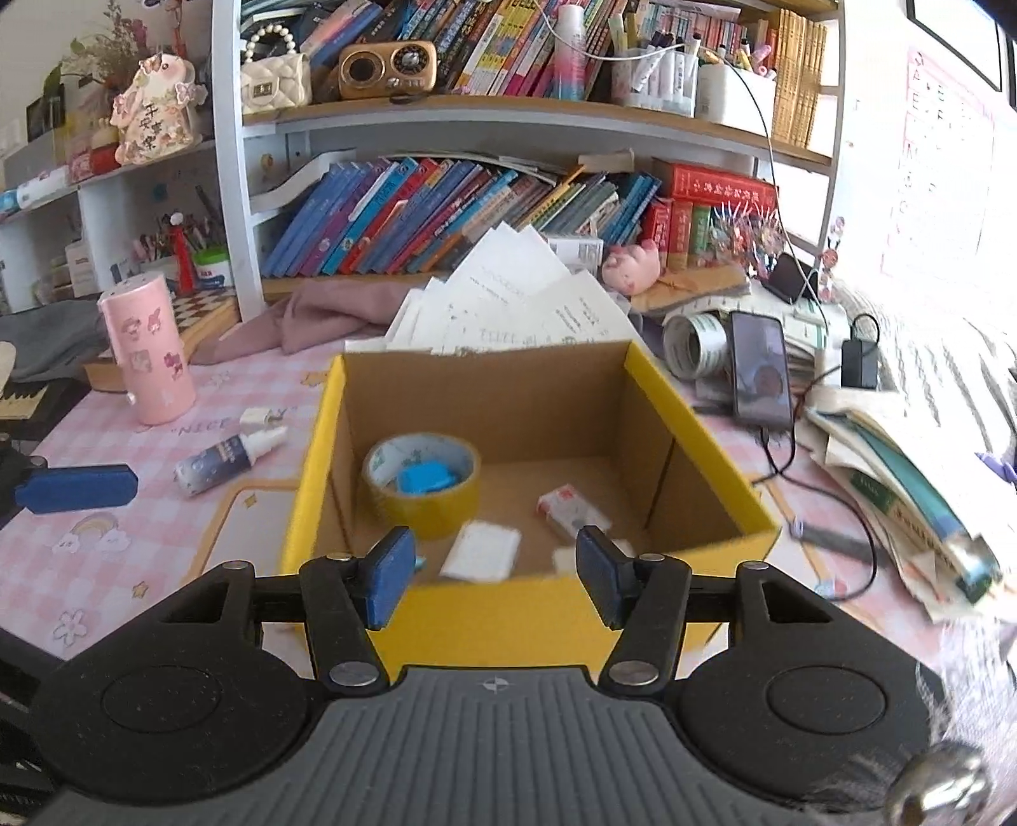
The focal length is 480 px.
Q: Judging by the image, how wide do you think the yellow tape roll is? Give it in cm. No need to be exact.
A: 8
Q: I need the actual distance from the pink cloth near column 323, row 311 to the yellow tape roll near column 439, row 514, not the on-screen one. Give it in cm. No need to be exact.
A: 41
